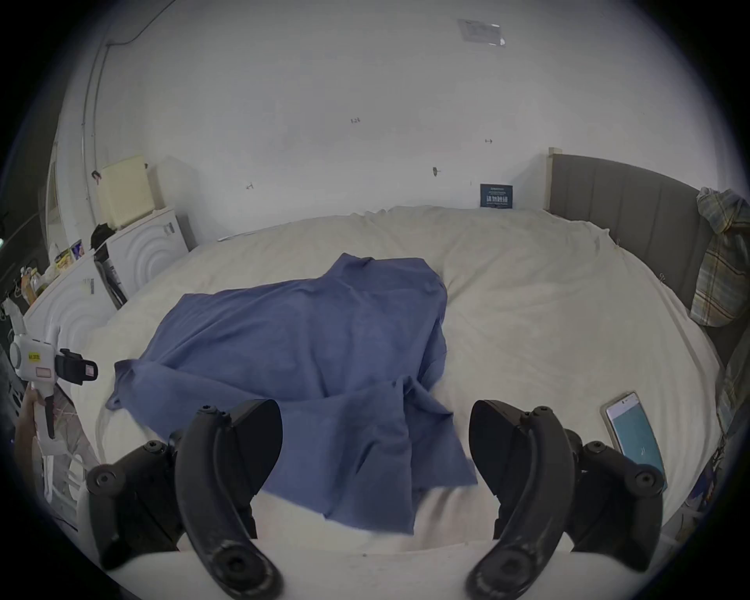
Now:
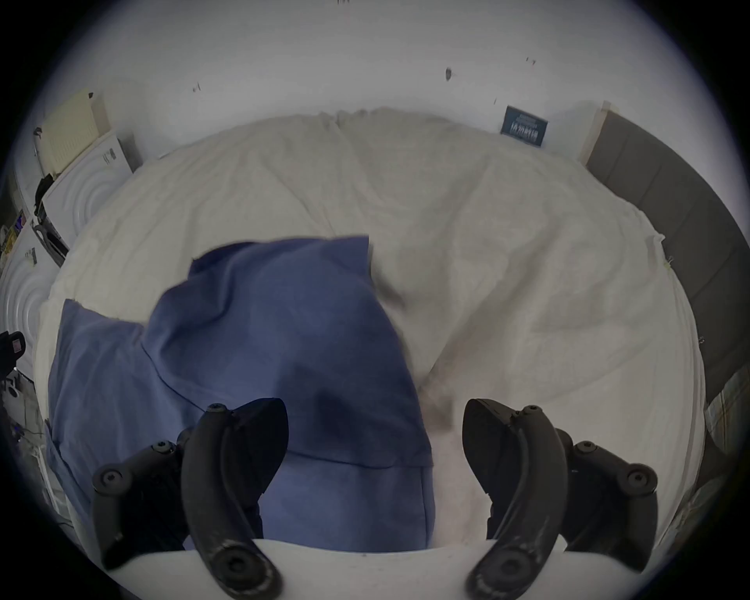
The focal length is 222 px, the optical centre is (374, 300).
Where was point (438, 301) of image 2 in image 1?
[444, 285]
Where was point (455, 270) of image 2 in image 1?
[449, 276]
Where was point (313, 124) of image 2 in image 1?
[353, 222]
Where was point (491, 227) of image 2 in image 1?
[465, 260]
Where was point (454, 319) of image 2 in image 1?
[451, 289]
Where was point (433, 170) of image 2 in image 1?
[434, 242]
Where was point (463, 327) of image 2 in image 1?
[456, 291]
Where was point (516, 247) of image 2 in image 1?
[478, 265]
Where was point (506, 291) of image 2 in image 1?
[473, 279]
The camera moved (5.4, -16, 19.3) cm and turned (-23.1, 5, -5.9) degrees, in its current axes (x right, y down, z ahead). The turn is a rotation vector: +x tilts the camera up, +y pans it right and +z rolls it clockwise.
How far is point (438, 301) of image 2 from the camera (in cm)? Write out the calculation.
Match in image 1: (444, 285)
Lens distortion: small
With the camera's turn undone = (444, 285) rotated by (23.1, -5, 5.9) degrees = (436, 196)
Shift in y = 196 - 301 = -105 px
Pixels from centre = 196 - 300 = -104 px
Depth = (focal length × move down - pixels from centre × move ahead) / shift = (222 × (-16) - (-104) × 19.3) / (-105) = (-3552 - (-2007.2)) / (-105) = -1544.8 / (-105) = 14.7 cm
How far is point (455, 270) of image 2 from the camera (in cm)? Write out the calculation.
Match in image 1: (449, 276)
Lens distortion: small
With the camera's turn undone = (449, 276) rotated by (23.1, -5, 5.9) degrees = (443, 186)
Shift in y = 186 - 270 = -84 px
Pixels from centre = 186 - 300 = -114 px
Depth = (focal length × move down - pixels from centre × move ahead) / shift = (222 × (-16) - (-114) × 19.3) / (-84) = (-3552 - (-2200.2)) / (-84) = -1351.8 / (-84) = 16.1 cm
